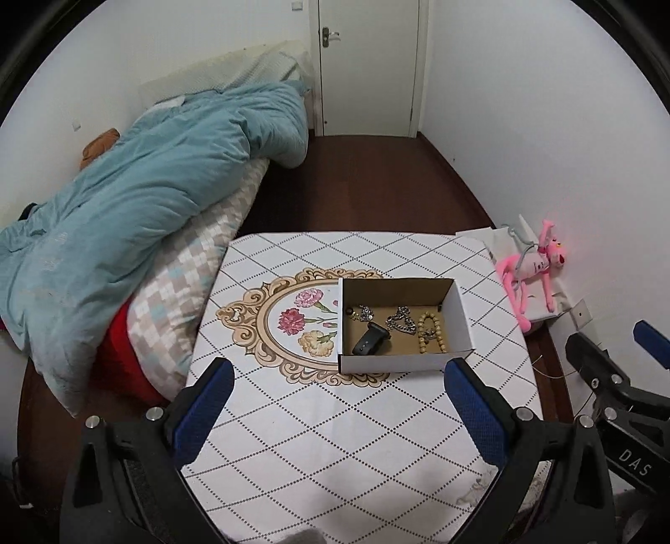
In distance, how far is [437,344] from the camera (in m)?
0.373

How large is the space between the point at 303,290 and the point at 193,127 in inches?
22.66

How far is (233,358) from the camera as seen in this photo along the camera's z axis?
362 millimetres

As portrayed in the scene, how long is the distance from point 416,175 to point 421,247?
1.317 meters

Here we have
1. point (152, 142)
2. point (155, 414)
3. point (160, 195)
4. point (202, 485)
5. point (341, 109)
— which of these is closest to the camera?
point (155, 414)

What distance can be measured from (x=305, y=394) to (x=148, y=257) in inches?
15.65

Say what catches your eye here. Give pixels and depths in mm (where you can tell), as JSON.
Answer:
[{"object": "chain", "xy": [401, 320]}, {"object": "watch", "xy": [369, 338], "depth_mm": 324}, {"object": "bead bracelet", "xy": [430, 332]}, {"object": "tablecloth", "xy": [335, 440], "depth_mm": 292}, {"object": "box", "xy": [402, 363], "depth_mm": 317}]

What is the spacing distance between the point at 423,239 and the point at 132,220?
58.0 cm

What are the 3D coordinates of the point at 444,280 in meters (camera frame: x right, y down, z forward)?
(0.163, -0.006, 0.367)

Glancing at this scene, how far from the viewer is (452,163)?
1.514 m

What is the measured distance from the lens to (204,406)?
7.8cm

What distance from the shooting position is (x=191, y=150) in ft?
1.576

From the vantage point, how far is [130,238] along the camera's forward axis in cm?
33.8

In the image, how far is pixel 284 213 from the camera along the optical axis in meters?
1.313

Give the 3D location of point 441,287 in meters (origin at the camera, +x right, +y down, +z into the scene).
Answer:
(0.161, 0.004, 0.379)

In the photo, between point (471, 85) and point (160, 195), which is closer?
point (160, 195)

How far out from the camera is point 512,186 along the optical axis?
91.6cm

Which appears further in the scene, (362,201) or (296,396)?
(362,201)
